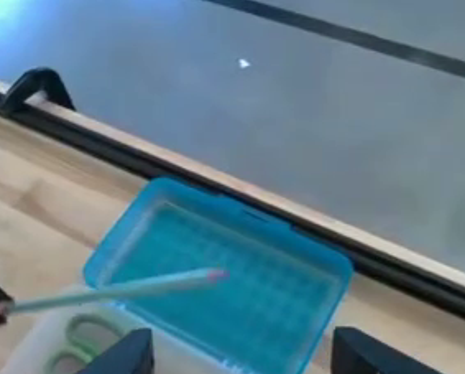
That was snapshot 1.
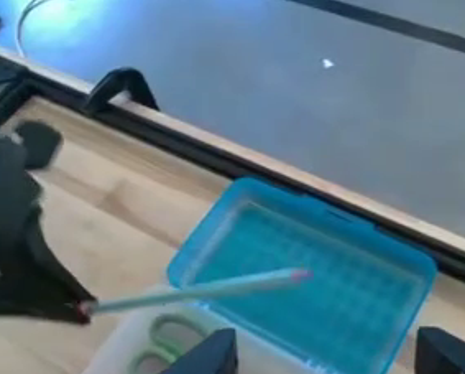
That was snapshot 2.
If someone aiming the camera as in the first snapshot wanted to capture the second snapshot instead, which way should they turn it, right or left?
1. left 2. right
1
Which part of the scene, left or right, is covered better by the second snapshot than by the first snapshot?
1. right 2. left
2
